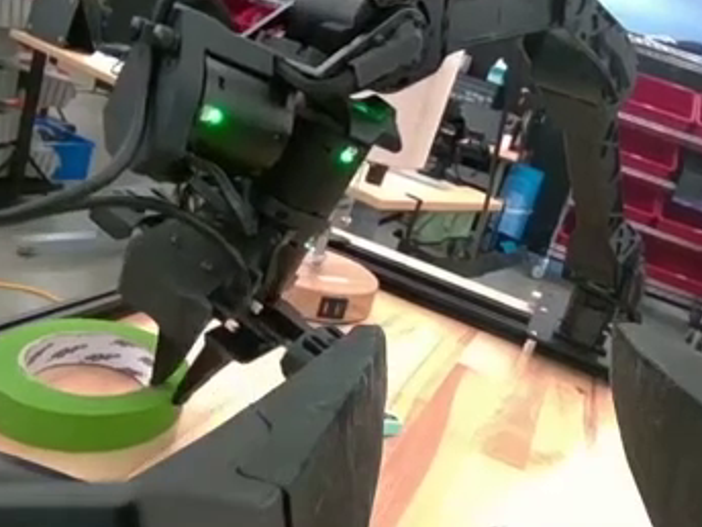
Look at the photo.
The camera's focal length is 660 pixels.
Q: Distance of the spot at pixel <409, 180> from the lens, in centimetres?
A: 219.0 cm.
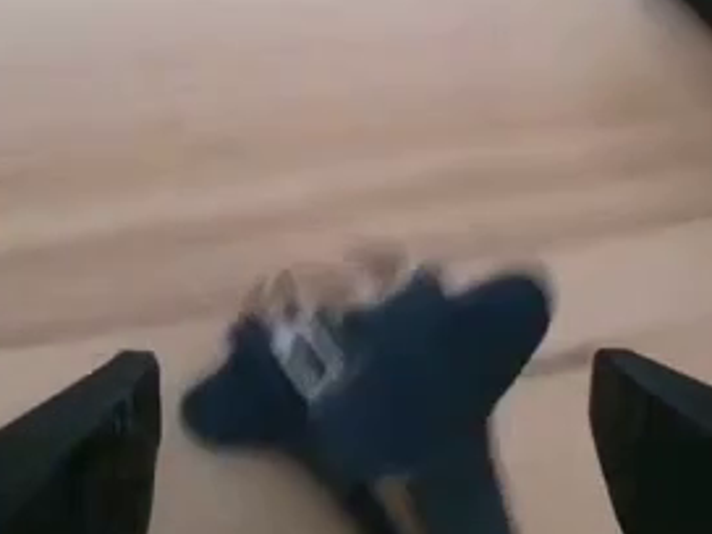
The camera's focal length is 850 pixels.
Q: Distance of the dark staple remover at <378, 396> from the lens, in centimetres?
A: 10.3 cm.
